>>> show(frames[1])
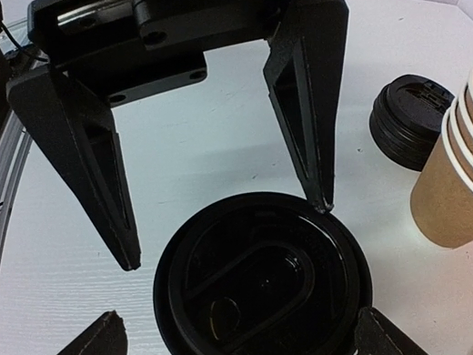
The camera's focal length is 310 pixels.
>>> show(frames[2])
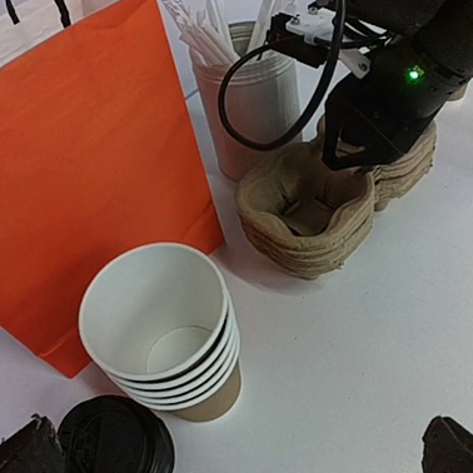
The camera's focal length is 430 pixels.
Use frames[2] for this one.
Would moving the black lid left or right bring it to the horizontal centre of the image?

right

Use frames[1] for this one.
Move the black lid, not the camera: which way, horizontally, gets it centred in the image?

left

